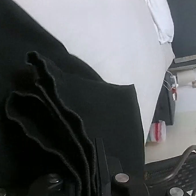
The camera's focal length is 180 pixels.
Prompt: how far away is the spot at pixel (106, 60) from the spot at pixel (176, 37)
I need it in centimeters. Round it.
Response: 186

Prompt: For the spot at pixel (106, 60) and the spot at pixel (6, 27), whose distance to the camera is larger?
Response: spot at pixel (106, 60)

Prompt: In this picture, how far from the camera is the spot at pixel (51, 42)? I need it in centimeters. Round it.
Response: 18

